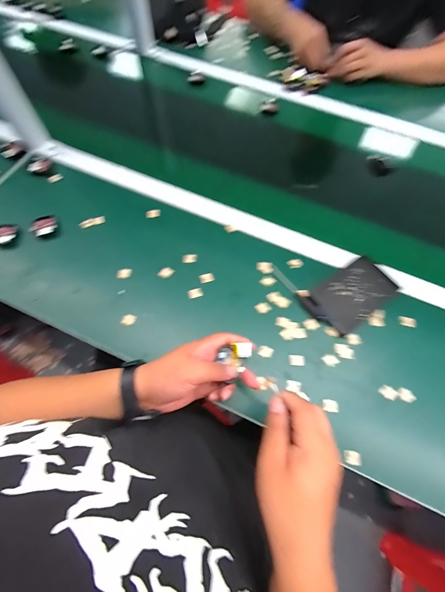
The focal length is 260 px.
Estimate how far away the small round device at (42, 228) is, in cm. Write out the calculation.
Endpoints: (30, 227), (58, 227)
Physical size ≈ 5.3 cm
Apparent size = 58 - 30 = 28 px
Depth = focal length * physical size / apparent size = 260 * 5.3 / 28 = 49.2 cm
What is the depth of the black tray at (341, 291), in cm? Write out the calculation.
Endpoints: (314, 318), (377, 266)
Physical size ≈ 13.8 cm
Apparent size = sqrt((377 - 314)^2 + (318 - 266)^2) = 82 px
Depth = focal length * physical size / apparent size = 260 * 13.8 / 82 = 43.8 cm
